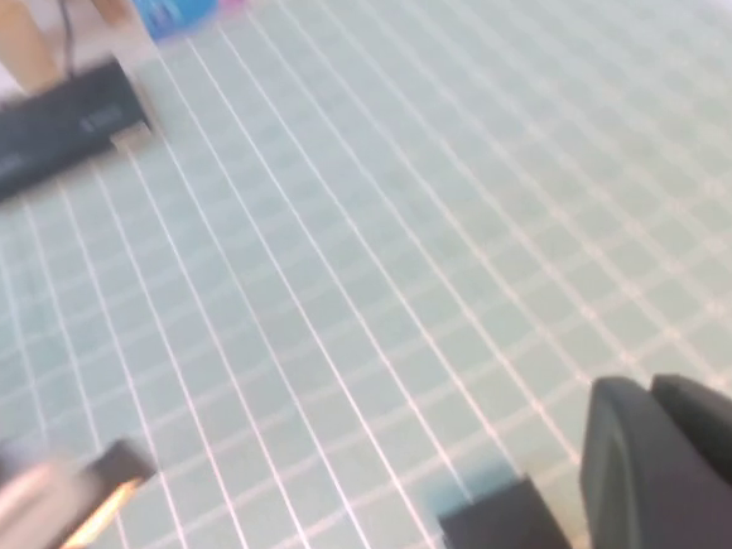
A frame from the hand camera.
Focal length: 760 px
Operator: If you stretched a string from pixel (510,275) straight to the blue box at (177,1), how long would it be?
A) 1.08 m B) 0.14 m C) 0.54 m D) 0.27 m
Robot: C)
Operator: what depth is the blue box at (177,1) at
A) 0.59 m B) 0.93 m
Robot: B)
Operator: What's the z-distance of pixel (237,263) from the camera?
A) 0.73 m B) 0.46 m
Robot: A)
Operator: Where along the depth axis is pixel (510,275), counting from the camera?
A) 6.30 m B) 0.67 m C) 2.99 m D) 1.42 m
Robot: B)
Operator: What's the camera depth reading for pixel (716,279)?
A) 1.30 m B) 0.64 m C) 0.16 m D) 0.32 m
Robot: B)
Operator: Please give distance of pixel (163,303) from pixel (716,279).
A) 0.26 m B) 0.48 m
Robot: B)
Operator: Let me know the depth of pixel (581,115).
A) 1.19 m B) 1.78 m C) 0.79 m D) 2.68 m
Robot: C)
